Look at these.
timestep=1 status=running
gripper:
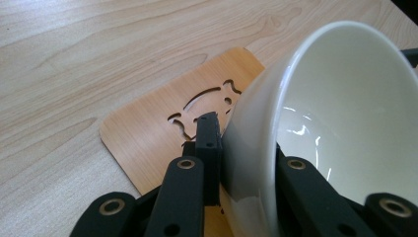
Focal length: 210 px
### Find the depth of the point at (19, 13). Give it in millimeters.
140

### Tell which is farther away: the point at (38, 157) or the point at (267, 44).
point at (267, 44)

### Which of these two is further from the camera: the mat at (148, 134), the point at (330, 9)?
point at (330, 9)

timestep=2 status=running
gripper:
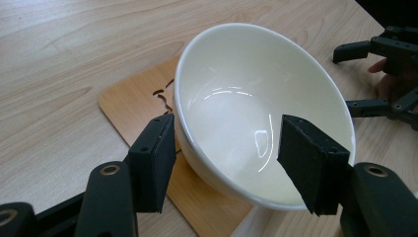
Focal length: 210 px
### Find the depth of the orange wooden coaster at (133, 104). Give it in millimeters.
165

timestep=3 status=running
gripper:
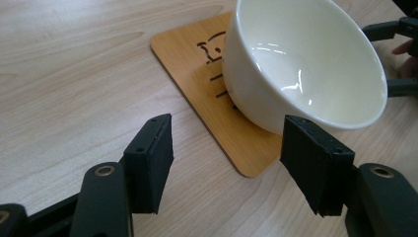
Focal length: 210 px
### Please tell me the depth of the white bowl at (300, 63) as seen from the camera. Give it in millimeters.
198

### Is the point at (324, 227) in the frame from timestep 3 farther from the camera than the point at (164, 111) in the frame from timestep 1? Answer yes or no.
Yes.

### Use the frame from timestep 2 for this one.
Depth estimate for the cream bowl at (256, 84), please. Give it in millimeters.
174

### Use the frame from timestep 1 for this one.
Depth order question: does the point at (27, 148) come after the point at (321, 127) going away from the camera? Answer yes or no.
No.

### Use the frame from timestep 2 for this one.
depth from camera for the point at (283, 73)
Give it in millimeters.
167

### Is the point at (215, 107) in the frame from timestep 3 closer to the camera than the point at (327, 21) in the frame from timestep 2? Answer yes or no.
Yes.

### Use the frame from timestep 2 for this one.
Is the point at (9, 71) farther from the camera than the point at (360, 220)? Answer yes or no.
Yes.

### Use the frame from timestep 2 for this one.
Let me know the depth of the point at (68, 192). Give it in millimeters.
130

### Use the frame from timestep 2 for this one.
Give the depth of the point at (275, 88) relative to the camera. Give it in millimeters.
173

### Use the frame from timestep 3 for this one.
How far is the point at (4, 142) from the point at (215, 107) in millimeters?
132

